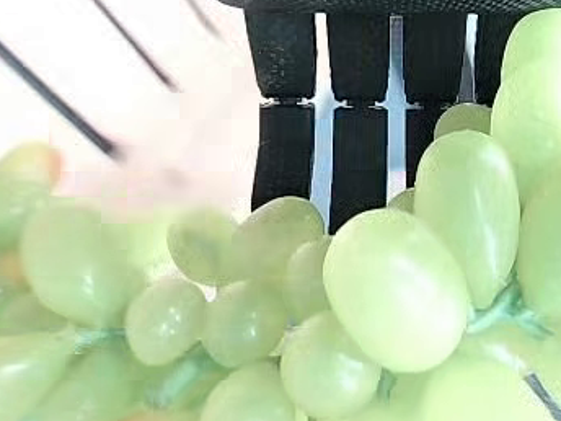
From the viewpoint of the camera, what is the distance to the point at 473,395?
0.07 meters

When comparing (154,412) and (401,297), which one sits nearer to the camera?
(401,297)

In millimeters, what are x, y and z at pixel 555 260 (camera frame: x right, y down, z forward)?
(42, 8, 70)

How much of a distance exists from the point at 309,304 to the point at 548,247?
38 millimetres

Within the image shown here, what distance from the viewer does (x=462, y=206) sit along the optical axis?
0.229ft

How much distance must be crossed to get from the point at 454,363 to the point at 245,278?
0.04 metres

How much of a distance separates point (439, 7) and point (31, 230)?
0.270ft

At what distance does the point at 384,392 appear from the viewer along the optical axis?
0.244 feet

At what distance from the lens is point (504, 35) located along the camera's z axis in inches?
3.36

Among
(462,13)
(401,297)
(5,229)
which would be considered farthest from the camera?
(5,229)

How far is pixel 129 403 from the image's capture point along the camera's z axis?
0.296ft

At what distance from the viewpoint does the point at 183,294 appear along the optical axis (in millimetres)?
91

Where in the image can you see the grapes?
(395, 309)

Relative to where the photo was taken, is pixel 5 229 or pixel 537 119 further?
pixel 5 229

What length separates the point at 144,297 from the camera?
0.300ft

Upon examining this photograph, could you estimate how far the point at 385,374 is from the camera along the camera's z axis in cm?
7.4

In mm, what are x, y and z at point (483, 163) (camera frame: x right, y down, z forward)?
(30, -7, 70)

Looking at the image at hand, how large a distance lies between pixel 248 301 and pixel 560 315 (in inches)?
1.96
